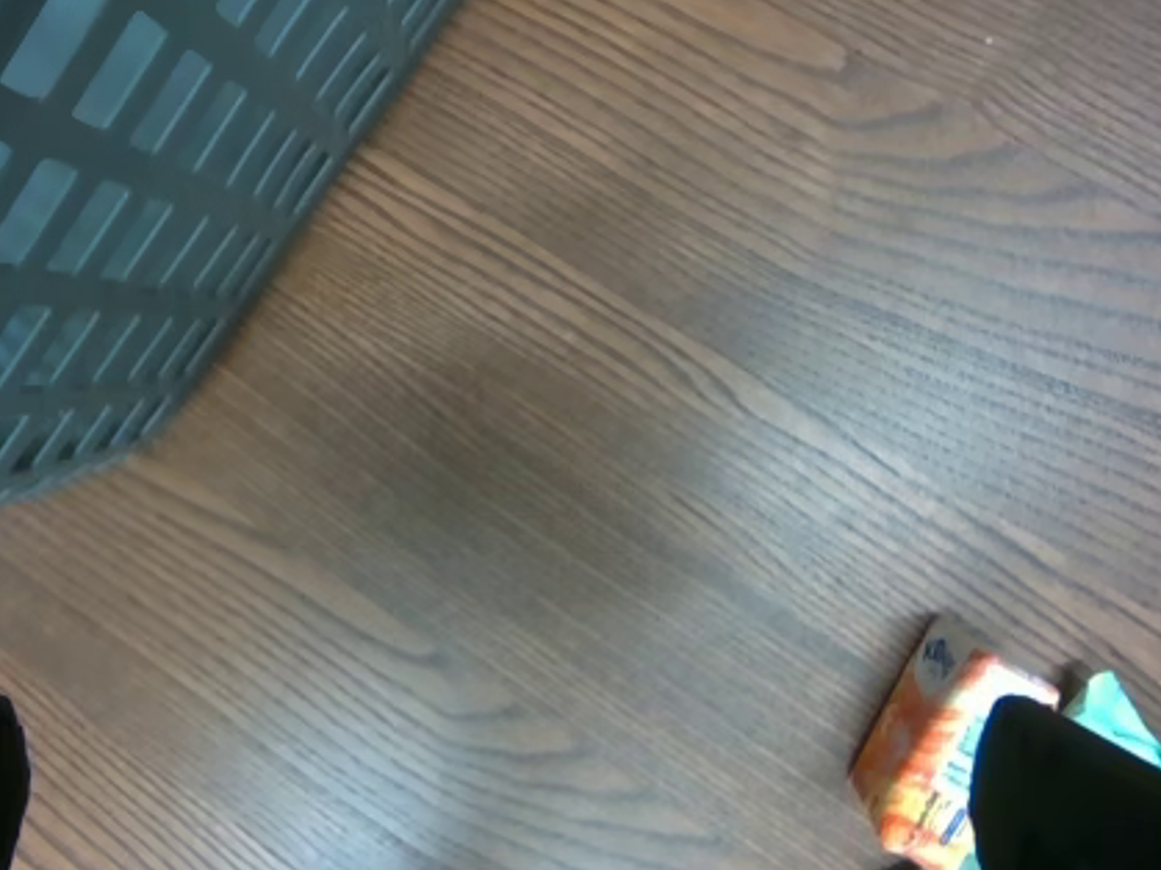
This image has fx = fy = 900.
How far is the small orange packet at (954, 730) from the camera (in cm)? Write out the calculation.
True span ≈ 7.4 cm
Edges: (886, 850), (997, 657)
Span in pixels = sqrt((997 - 886)^2 + (850 - 657)^2) = 223 px
Distance from the camera = focal length * true span / span in pixels = 900 * 7.4 / 223 = 29.9 cm
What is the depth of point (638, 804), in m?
0.363
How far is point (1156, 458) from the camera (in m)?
0.325
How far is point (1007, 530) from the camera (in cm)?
33.5
